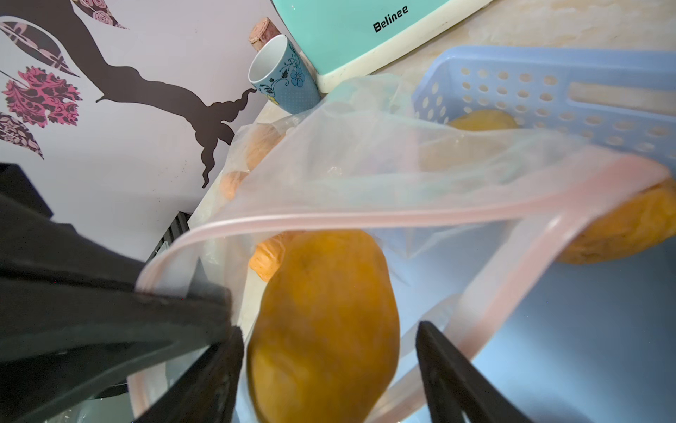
Please report the distance between the lens and the spot at pixel (468,67). In inches, please.

~7.7 inches

Find out if the spot at pixel (225,363) is farther than 1.5 inches from the camera

Yes

Give the 3D distance separating the spot at pixel (600,119) and the spot at pixel (164,36). In inches, please.

~23.3 inches

Camera distance of the spot at pixel (216,126)? In inches, please.

~21.4 inches

i need the depth for the spot at pixel (164,36)
In inches, please.

~16.6 inches

From the camera's point of view, is the spot at pixel (278,367) more than 2 inches away?

Yes

Is the separation between the spot at pixel (600,119) and the camera under 3 inches?

No

The spot at pixel (118,83) is how far from the spot at pixel (468,67)? In inches, please.

~21.4 inches

